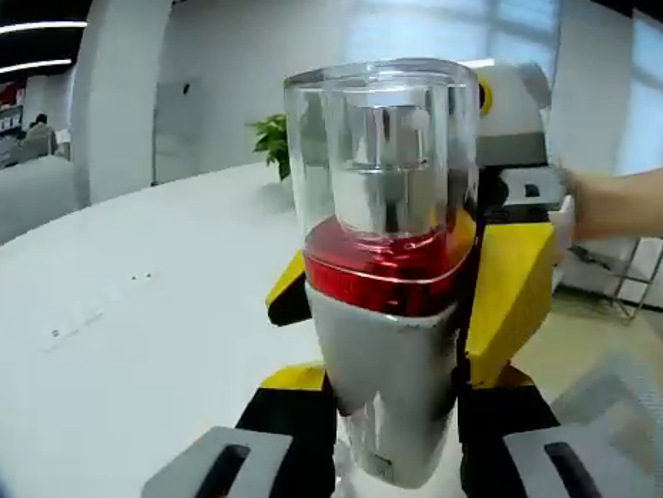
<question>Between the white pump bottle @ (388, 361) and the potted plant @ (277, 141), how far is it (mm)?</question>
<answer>891 millimeters</answer>
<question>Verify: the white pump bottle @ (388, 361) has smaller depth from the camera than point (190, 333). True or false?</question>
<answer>True</answer>
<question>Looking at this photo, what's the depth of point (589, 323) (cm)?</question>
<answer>151.4 centimeters</answer>
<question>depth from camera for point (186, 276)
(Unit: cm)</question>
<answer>50.9 centimeters</answer>
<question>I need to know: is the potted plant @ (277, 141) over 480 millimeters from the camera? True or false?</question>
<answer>True</answer>
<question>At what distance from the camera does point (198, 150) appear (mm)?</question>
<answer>2768 millimeters</answer>
